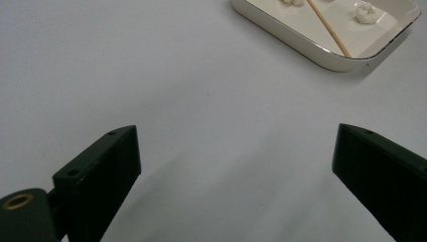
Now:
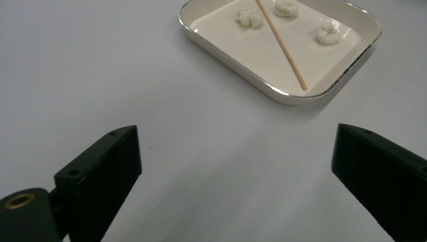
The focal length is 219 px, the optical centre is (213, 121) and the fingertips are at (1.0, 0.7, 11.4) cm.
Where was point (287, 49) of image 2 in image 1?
[328, 24]
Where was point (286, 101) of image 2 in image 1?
[332, 64]
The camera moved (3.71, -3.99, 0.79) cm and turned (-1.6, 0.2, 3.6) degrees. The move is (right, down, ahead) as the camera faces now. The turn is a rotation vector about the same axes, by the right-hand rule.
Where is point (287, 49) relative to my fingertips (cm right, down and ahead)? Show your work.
Match in image 1: (328, 24)
Lens distortion: small
With the camera's turn undone = (328, 24) rotated by (1.6, -0.2, -3.6) degrees = (322, 10)
Disparity in y = 10 − 49 = -39 px
Pixels from centre = 10 − 121 = -111 px
Depth = (focal length × move down − pixels from centre × move ahead) / disparity = (219 × (-3.99) − (-111) × 0.79) / (-39) = (-873.81 − (-87.69)) / (-39) = -786.12 / (-39) = 20.2 cm
Right of the camera = (x − centre x) × depth / focal length = (287 − 213) × 20.2 / 219 = 6.8 cm
Down from the camera = (y − centre y) × depth / focal length = (49 − 121) × 20.2 / 219 = -6.6 cm
Offset = (right, down, depth) − fingertips = (6.8, -6.6, 20.2) − (1.0, 0.7, 11.4) = (5.8, -7.3, 8.8) cm
Between the fingers? no
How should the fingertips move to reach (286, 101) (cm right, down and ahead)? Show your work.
Match in image 1: (332, 64)
Lens distortion: small
With the camera's turn undone = (332, 64) rotated by (1.6, -0.2, -3.6) degrees = (328, 50)
Disparity in y = 50 − 101 = -51 px
Pixels from centre = 50 − 121 = -71 px
Depth = (focal length × move down − pixels from centre × move ahead) / disparity = (219 × (-3.99) − (-71) × 0.79) / (-51) = (-873.81 − (-56.09)) / (-51) = -817.72 / (-51) = 16.0 cm
Right of the camera = (x − centre x) × depth / focal length = (286 − 213) × 16.0 / 219 = 5.3 cm
Down from the camera = (y − centre y) × depth / focal length = (101 − 121) × 16.0 / 219 = -1.5 cm
Offset = (right, down, depth) − fingertips = (5.3, -1.5, 16.0) − (1.0, 0.7, 11.4) = (4.3, -2.2, 4.6) cm
Between the fingers? no
